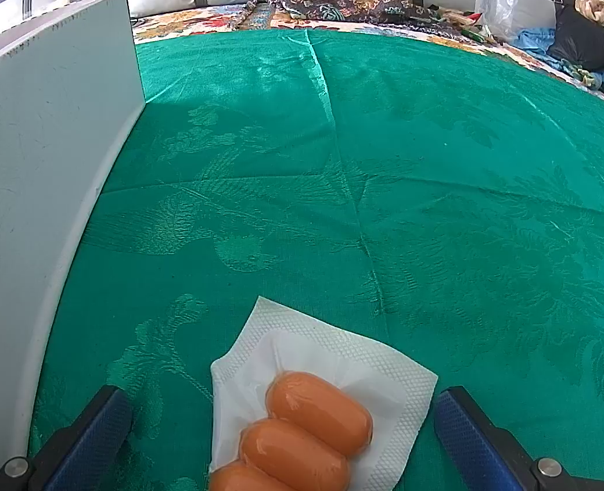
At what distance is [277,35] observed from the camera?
1.310 feet

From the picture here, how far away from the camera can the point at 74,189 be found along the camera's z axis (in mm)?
151

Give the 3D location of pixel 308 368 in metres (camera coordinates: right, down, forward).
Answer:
(0.002, 0.042, 0.117)

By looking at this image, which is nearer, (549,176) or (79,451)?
(79,451)

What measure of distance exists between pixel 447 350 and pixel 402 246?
5.3cm

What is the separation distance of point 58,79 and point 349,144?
16.8 centimetres

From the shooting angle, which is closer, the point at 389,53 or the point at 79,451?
the point at 79,451

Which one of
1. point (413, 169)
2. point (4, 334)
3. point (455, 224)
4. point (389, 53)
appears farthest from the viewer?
point (389, 53)

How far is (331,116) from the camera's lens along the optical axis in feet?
0.79

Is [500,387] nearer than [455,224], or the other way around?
[500,387]

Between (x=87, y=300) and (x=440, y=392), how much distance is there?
146 millimetres

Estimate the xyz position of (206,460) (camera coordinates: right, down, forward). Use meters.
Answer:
(-0.030, 0.067, 0.095)

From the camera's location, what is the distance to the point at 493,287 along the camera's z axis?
14.6 centimetres

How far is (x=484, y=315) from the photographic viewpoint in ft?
0.45

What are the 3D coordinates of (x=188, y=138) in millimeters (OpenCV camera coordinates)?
(-72, -71, 218)

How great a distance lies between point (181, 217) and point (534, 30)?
1.47 m

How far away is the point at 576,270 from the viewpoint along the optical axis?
158 mm

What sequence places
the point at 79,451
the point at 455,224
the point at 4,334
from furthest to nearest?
the point at 455,224, the point at 4,334, the point at 79,451

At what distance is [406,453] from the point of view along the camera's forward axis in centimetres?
9.8

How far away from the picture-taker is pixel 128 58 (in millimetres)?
212

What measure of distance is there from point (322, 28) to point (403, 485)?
2.740ft

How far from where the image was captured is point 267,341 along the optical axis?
0.12 metres

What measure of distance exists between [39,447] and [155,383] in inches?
2.14
